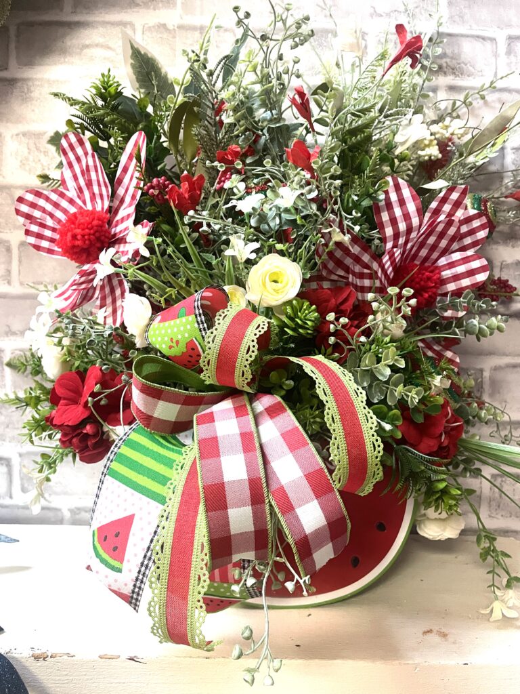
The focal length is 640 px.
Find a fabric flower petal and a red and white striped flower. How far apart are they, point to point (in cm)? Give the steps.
Fabric flower petal: pixel (126, 186), depth ≈ 61.4 cm
Red and white striped flower: pixel (87, 222), depth ≈ 60.4 cm
Offset in the image plane ≈ 5.0 cm
Depth offset = 61.4 - 60.4 = 1.0 cm
Distance = sqrt(offset in the image plane^2 + depth offset^2) = sqrt(5.0^2 + 1.0^2) = 5.1 cm
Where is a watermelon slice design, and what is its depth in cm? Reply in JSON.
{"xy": [357, 555], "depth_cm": 58.5}
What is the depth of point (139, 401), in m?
0.503
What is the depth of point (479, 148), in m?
0.627
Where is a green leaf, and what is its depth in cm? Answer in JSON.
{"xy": [145, 69], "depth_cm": 61.9}
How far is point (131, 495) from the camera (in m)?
0.503
